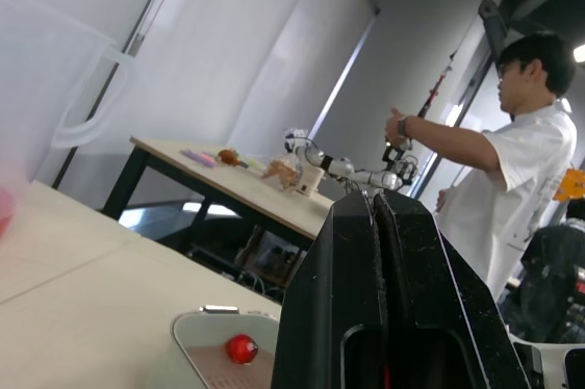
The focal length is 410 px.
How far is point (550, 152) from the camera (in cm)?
108.0
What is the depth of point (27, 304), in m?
0.383
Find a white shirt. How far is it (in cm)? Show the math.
Position in the image: (489, 219)
Edge pixels: (471, 171), (543, 211)
Span in the image = sqrt((543 - 471)^2 + (211 - 171)^2) = 82 px
True span ≈ 23.0 cm
Depth = focal length * true span / span in the image = 410 * 23.0 / 82 = 115.0 cm
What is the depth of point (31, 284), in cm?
41.3
